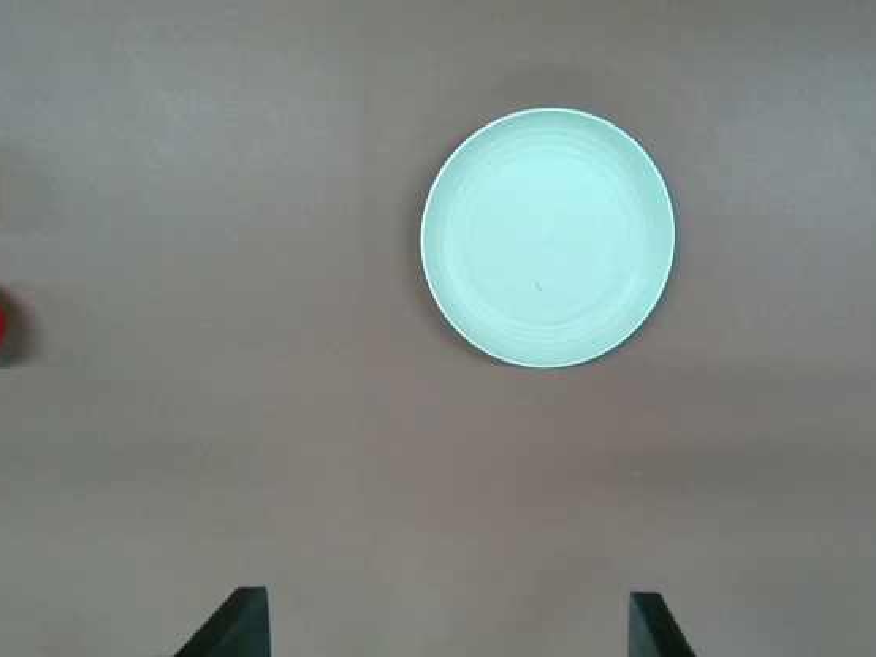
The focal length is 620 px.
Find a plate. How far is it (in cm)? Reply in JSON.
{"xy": [548, 220], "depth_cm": 55.5}
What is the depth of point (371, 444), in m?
0.61
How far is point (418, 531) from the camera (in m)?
0.63
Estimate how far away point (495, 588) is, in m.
0.65
